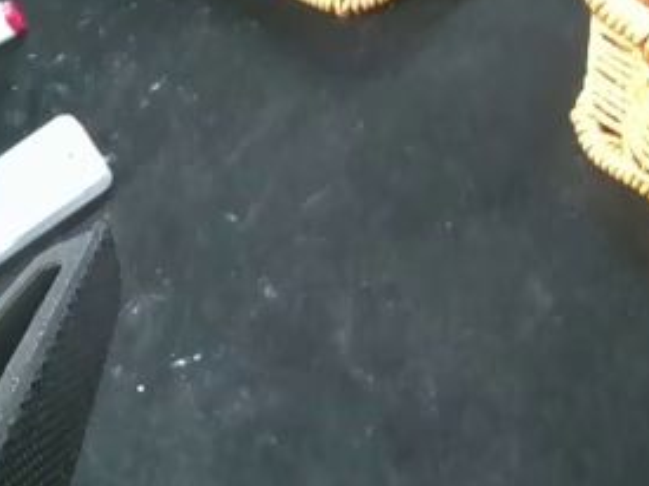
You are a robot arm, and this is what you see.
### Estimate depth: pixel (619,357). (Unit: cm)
about 22.5 centimetres

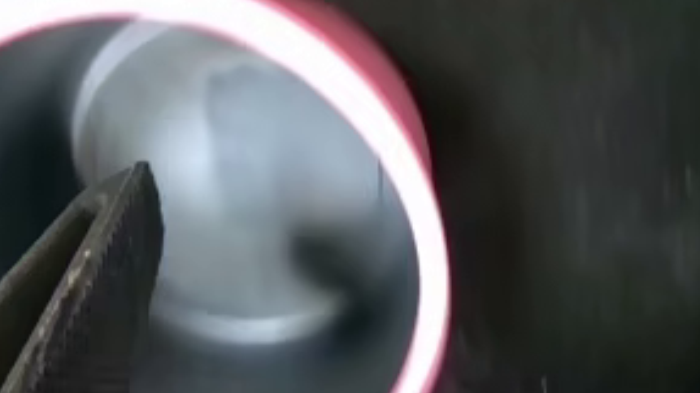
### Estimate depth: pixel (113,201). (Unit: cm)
about 10.9 centimetres

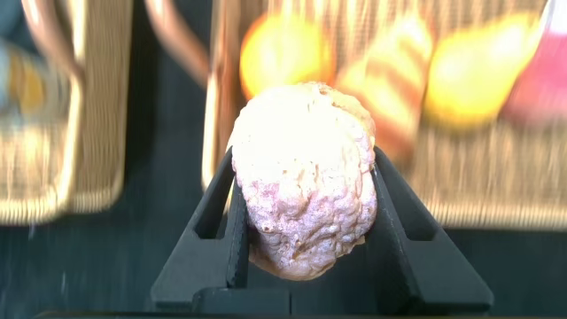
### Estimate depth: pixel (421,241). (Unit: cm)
about 7.7 centimetres

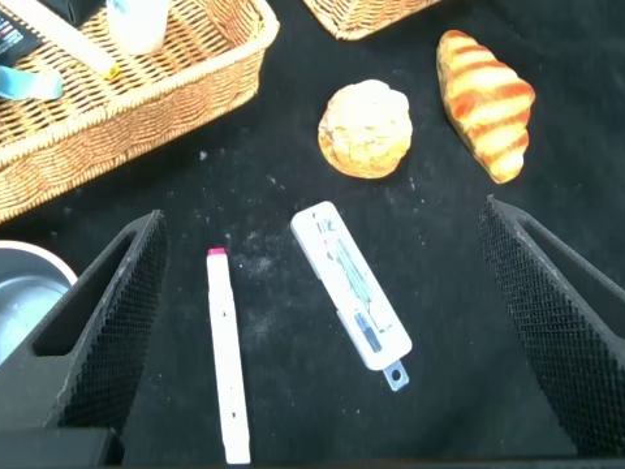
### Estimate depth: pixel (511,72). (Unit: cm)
about 38.4 centimetres

